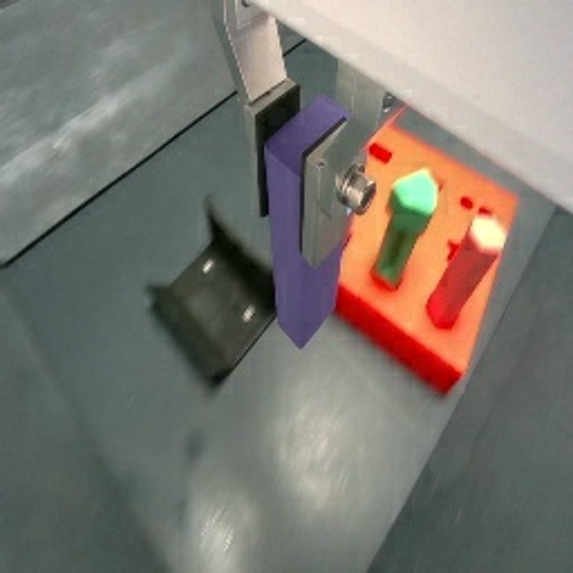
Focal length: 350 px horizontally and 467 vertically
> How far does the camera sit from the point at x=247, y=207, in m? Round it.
0.51 m
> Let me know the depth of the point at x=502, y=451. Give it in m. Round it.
0.33 m
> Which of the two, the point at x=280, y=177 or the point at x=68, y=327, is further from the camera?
the point at x=68, y=327
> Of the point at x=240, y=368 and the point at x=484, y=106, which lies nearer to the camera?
the point at x=484, y=106
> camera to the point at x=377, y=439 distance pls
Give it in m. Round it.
0.38 m
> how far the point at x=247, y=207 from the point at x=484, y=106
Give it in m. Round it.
0.46 m
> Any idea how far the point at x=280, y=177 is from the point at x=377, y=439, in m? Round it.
0.31 m
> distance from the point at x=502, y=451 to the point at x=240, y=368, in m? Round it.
0.27 m
